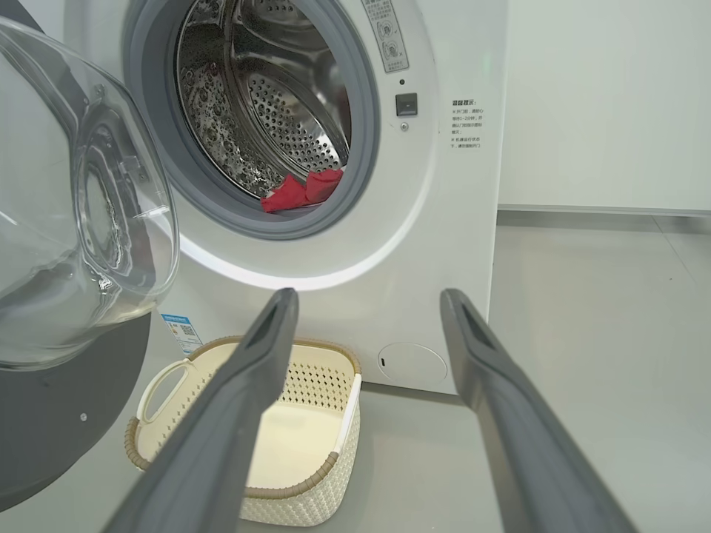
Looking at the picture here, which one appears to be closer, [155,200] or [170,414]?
[155,200]

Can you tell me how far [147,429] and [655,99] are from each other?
108.0cm

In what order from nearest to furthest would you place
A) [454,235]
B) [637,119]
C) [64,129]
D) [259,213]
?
1. [64,129]
2. [454,235]
3. [259,213]
4. [637,119]

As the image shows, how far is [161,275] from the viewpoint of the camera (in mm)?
304

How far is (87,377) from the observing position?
0.967ft

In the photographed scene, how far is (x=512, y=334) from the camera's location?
66.3 cm

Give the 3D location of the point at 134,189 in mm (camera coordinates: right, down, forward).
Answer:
(-196, -68, 319)

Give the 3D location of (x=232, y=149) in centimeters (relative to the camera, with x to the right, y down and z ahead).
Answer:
(-24.3, -22.9, 72.0)

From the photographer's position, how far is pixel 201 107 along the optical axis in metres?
0.668

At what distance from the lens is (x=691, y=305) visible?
66.1 cm

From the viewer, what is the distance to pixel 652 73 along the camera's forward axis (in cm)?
72.3

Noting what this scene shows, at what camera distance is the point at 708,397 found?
49.8 cm

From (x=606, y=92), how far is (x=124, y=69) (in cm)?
87.1

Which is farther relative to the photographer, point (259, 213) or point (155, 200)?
point (259, 213)

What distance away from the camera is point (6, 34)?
0.815 ft

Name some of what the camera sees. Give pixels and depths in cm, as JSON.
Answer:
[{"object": "basket", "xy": [295, 488], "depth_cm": 36.7}, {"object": "machine", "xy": [458, 244], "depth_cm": 40.6}]

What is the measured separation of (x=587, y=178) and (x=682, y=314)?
1.209ft

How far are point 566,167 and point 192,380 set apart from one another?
90.2 centimetres
